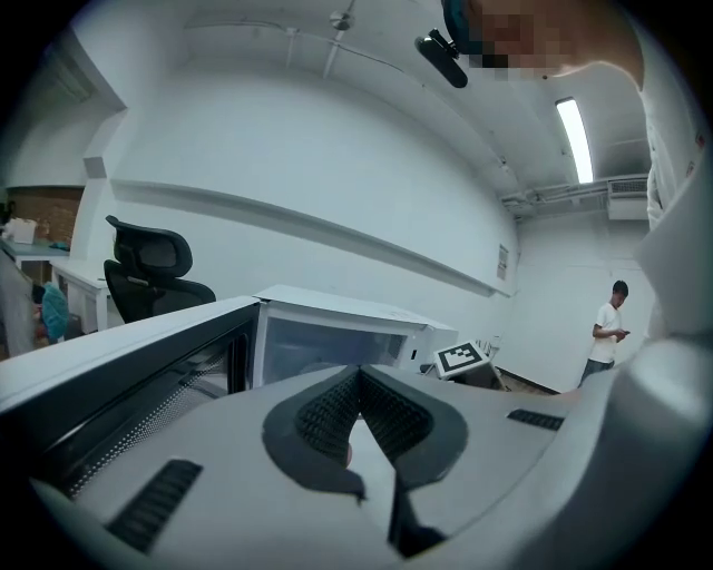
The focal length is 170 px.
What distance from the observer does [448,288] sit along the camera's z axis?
6.412ft

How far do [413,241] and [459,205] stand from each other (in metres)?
0.922

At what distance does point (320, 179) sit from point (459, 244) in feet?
5.405

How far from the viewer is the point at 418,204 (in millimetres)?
1510

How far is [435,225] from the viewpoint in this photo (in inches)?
63.26

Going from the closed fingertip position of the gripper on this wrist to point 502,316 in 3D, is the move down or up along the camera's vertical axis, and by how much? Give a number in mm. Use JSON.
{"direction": "down", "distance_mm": 568}

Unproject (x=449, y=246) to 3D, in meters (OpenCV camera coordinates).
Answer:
(1.036, -0.425, 1.706)

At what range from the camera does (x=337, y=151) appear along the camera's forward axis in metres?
1.184

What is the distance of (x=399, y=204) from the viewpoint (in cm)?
143.2

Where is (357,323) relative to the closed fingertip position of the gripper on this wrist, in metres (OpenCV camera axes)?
(-0.006, 0.018, 0.196)

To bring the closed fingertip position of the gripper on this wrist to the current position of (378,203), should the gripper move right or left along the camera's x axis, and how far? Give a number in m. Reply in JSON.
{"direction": "right", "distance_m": 0.182}

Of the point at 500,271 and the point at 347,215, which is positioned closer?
the point at 347,215

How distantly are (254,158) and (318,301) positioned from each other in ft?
4.386

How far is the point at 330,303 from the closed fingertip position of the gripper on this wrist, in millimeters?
261

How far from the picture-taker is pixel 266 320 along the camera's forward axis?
256 mm

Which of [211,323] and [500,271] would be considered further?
[500,271]

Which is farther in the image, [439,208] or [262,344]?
[439,208]

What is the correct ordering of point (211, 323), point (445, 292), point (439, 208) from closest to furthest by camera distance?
1. point (211, 323)
2. point (439, 208)
3. point (445, 292)

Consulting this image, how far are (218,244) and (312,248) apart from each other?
0.751 m

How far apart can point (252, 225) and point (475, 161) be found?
283.5 centimetres

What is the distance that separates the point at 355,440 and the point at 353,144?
1.828 m

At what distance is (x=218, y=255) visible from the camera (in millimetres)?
1080

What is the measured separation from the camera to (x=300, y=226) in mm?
1292

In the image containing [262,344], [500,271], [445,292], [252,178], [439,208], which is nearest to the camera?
[262,344]

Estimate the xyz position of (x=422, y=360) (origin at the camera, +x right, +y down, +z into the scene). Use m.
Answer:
(0.146, 0.166, 0.337)

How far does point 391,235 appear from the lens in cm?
142.4

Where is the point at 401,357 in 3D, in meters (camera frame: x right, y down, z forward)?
(0.100, 0.161, 0.347)
